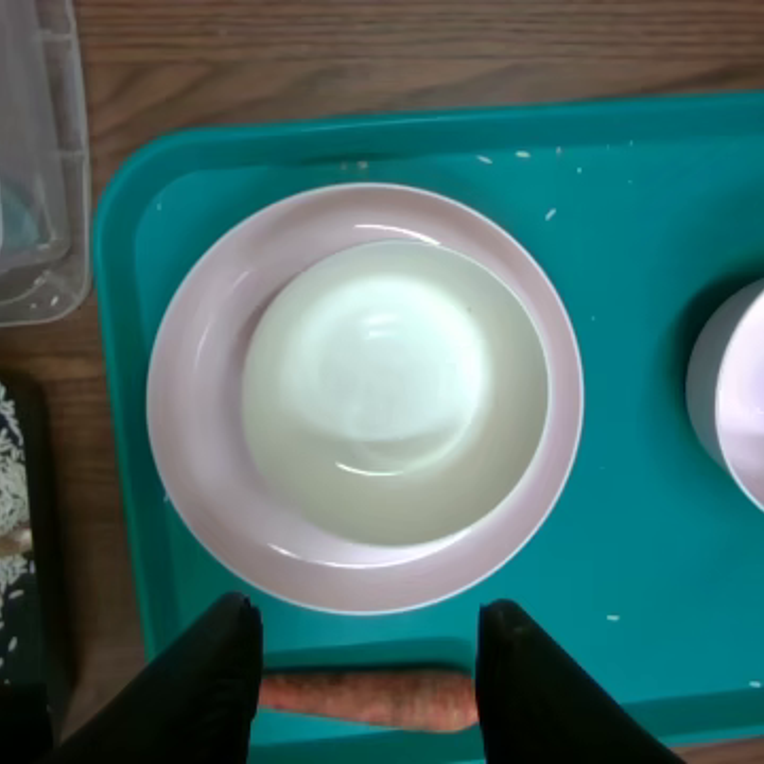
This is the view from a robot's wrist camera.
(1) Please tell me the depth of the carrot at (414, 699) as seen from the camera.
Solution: 31.4 centimetres
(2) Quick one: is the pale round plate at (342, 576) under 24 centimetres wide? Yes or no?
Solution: Yes
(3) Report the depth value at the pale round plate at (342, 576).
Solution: 31.4 centimetres
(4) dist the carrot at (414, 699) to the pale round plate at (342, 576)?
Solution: 6.5 centimetres
